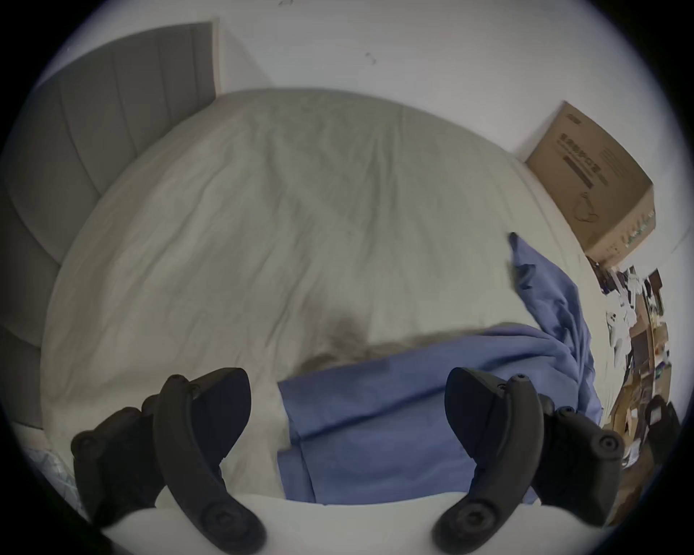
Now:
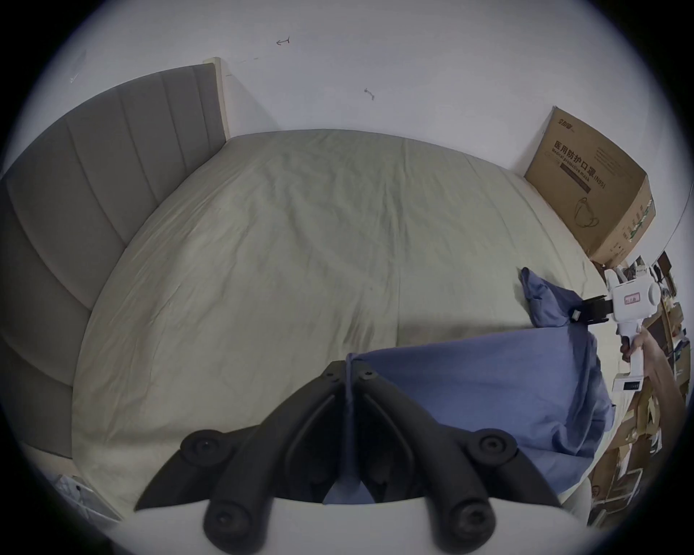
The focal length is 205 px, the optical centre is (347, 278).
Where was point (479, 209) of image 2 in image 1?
[475, 177]
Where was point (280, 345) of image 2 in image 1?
[233, 288]
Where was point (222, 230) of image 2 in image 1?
[194, 171]
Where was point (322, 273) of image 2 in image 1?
[293, 212]
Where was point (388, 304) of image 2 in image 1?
[367, 251]
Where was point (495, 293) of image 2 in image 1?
[490, 259]
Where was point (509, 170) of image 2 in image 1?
[510, 153]
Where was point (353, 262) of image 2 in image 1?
[331, 203]
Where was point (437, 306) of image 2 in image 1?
[425, 260]
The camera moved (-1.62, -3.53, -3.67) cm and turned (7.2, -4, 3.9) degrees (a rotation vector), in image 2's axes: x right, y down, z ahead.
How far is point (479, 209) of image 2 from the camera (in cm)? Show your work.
Same point in image 1: (475, 177)
Lens distortion: too large to triangulate
Depth by eye ≈ 41.1 cm
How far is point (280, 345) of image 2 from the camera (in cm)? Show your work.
Same point in image 1: (233, 288)
Lens distortion: too large to triangulate
Depth by eye ≈ 20.5 cm
